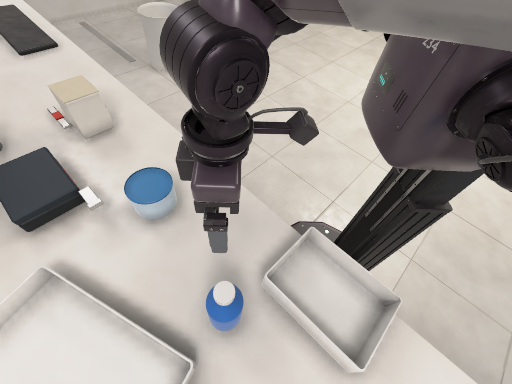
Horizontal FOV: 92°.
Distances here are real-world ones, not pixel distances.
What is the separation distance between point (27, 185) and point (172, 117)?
1787 millimetres

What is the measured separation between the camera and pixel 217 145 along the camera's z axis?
228 mm

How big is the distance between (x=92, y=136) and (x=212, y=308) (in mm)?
643

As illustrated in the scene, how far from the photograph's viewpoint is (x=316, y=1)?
0.432ft

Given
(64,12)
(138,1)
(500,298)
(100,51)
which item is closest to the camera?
(500,298)

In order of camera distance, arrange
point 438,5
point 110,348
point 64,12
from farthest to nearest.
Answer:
point 64,12, point 110,348, point 438,5

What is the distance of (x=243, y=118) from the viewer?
0.21 metres

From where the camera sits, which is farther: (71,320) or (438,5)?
(71,320)

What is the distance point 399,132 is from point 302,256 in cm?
32.0

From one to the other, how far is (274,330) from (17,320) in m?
0.47

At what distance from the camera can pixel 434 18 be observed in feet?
0.35

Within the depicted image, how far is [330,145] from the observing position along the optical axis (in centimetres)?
217.1

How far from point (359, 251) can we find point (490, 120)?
29.47 inches

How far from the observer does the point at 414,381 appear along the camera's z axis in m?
0.45

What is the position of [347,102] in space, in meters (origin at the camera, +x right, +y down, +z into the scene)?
(0.951, -0.930, 2.590)

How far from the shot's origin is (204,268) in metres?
0.54

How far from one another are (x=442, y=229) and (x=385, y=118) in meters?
1.70

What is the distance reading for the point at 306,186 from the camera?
1874 mm

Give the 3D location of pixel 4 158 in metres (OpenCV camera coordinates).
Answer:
(-0.666, -0.089, 0.660)

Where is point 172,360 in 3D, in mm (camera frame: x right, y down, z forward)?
(-145, 293, 433)

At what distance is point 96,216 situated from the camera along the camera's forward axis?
1.919 feet

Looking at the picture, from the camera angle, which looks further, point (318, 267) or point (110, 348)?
point (318, 267)

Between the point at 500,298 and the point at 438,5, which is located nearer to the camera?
the point at 438,5
